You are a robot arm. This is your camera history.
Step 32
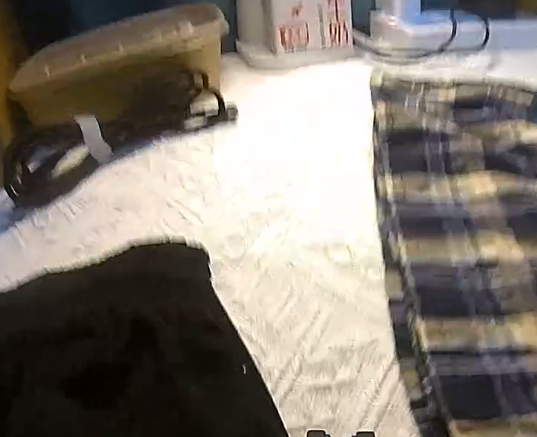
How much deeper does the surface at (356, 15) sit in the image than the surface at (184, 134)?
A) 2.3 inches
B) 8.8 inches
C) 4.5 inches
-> C
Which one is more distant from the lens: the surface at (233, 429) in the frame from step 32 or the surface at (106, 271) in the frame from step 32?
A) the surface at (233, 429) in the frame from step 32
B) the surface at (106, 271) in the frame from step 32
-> B
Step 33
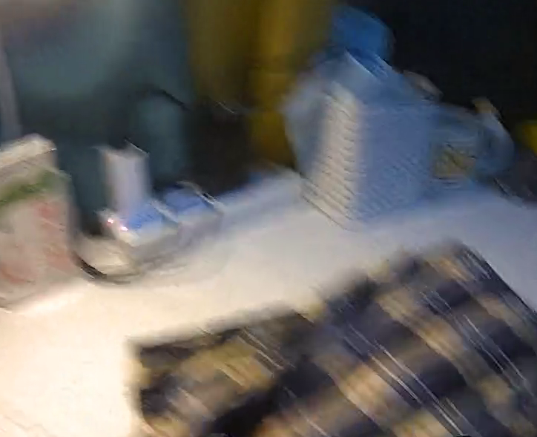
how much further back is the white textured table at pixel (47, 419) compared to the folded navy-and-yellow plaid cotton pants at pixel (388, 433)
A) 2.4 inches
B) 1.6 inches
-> A
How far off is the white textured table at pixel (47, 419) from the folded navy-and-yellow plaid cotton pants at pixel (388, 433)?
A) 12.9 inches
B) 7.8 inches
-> B
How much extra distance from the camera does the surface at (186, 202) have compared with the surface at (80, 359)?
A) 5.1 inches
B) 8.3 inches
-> A
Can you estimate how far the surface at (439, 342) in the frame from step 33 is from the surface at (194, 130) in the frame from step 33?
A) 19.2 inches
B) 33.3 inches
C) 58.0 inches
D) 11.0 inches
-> D
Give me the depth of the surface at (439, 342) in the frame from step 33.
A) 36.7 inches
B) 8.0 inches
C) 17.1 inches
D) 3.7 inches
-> B
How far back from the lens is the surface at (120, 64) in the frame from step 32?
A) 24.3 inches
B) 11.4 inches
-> B
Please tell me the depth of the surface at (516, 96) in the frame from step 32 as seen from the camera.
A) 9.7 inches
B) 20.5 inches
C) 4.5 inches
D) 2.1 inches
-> A
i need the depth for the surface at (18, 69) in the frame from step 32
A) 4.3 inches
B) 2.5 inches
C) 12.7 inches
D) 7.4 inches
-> C
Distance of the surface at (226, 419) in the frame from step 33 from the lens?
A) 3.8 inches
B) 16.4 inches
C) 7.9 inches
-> C
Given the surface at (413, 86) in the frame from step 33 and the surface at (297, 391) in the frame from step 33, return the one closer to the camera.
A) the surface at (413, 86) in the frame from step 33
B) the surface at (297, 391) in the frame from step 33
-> B
